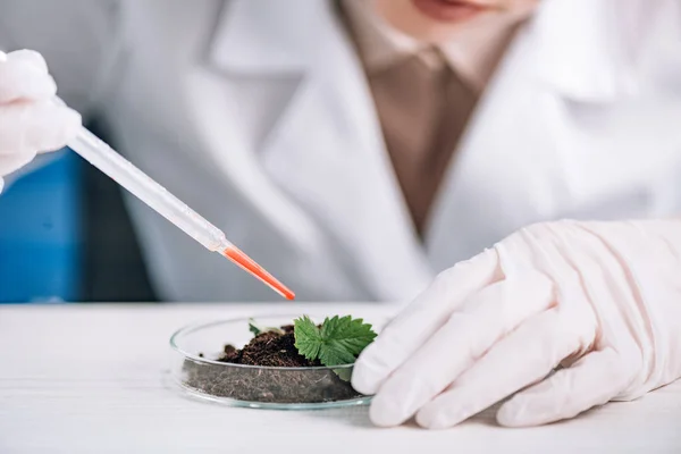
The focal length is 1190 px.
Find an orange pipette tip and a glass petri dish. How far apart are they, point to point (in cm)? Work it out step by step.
Orange pipette tip: pixel (258, 271), depth ≈ 53.0 cm
Glass petri dish: pixel (257, 377), depth ≈ 49.1 cm
Difference in the image plane ≈ 4.2 cm
Depth difference = 53.0 - 49.1 = 3.9 cm
Total distance = √(difference in the image plane² + depth difference²) = √(4.2² + 3.9²) = 5.7 cm
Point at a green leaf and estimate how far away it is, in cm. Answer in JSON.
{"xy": [333, 339], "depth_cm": 50.7}
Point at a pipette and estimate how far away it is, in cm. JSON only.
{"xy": [166, 203], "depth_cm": 52.1}
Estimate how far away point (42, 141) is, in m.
0.489
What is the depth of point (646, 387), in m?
0.526
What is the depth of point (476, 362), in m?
0.489
